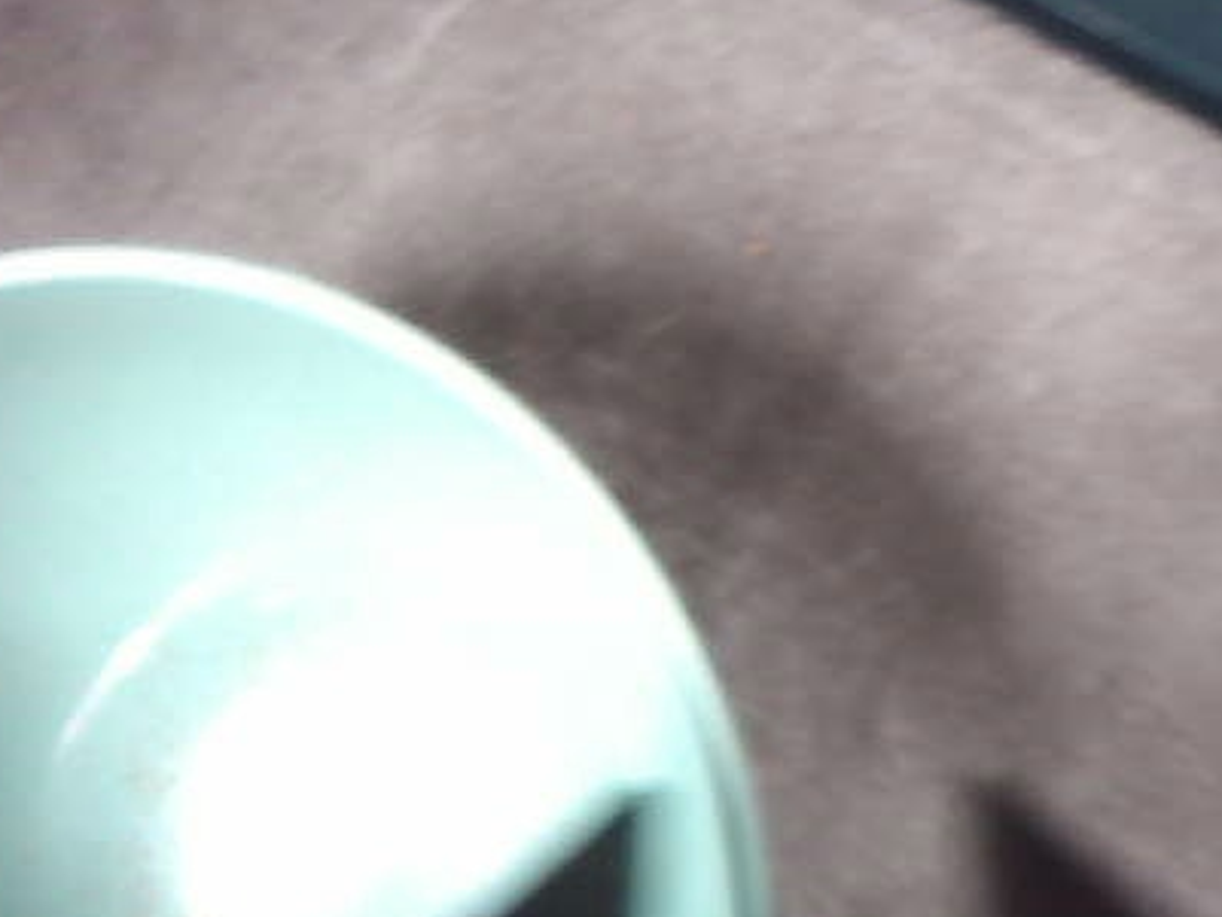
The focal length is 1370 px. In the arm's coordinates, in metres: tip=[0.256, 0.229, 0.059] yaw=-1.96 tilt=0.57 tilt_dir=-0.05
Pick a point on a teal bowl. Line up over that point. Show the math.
Teal bowl: pixel (245, 650)
Where the gripper would land: (877, 804)
Gap right in the picture ≈ -0.072 m
Gap up in the picture ≈ 0.017 m
Picture right, in the arm's axes = (cos(yaw), sin(yaw)) = (cos(-1.96), sin(-1.96)) = (-0.379, -0.925)
Picture up, in the arm's axes = (-sin(yaw), cos(yaw)) = (0.925, -0.379)
Move = gap right × picture right + gap up × picture up = -0.072 × (-0.379, -0.925) + 0.017 × (0.925, -0.379) = (0.043, 0.060) m
New position = tip + move = (0.256, 0.229) + (0.043, 0.060) = (0.299, 0.289) m
Distance to move = √(0.043² + 0.060²) = 0.074 m
Lined up before moving (within 0.02 m)? 0.074 ≥ 0.02, so no
